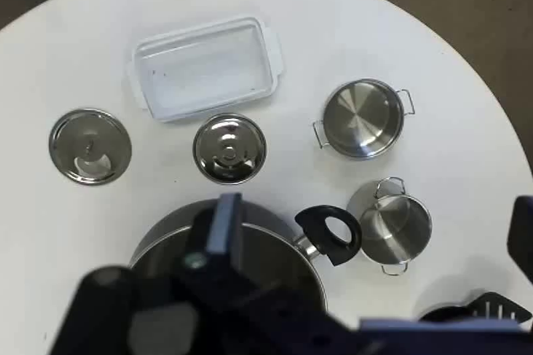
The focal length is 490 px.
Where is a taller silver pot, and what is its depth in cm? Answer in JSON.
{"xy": [396, 230], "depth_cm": 62.0}
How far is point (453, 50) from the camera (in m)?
0.614
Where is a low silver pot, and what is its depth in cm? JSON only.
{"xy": [363, 118], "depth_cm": 60.1}
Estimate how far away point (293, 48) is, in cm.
60.4
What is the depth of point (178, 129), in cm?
62.4
